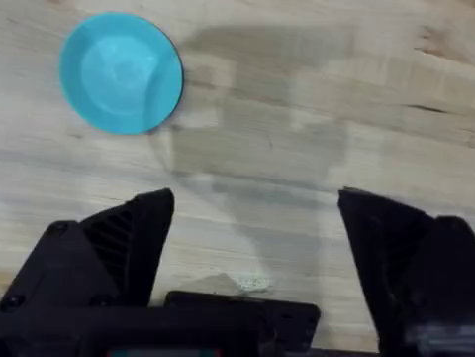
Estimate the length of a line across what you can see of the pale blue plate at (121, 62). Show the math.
Real size: about 11.6 cm
Opposite edges: (59, 73), (182, 73)
Size in pixels = 182 - 59 = 123 px
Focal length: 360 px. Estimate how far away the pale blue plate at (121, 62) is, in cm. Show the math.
Distance = focal length * real size / size in pixels = 360 * 11.6 / 123 = 34.0 cm
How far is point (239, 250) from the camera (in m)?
0.439
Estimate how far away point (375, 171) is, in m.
0.434
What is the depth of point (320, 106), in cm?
40.0
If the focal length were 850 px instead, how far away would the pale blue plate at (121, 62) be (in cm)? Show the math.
Distance = focal length * real size / size in pixels = 850 * 11.6 / 123 = 80.2 cm
